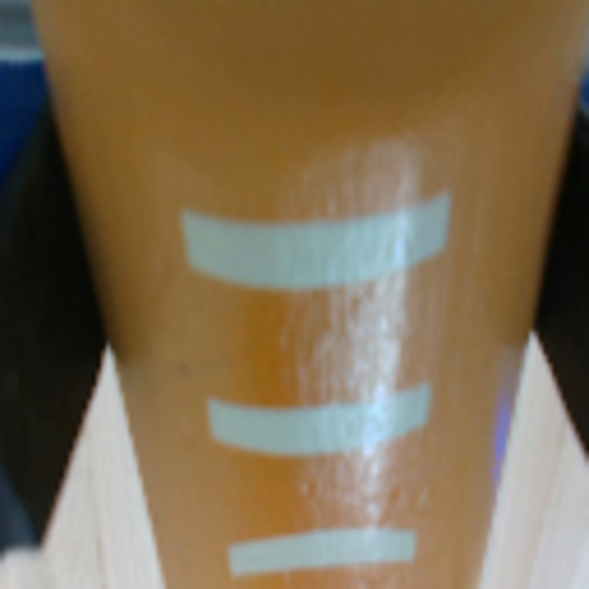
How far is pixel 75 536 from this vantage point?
351 millimetres

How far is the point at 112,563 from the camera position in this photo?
0.362m

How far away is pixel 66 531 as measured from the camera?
34.9 cm

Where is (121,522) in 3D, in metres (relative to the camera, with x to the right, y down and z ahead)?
(-0.105, 0.104, 0.348)

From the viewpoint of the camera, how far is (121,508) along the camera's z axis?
34.3cm

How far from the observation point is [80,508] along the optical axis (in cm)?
34.2

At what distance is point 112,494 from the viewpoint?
0.338 metres

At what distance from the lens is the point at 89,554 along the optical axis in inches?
14.09

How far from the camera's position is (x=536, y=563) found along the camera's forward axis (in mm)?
379

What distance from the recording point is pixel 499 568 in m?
0.382
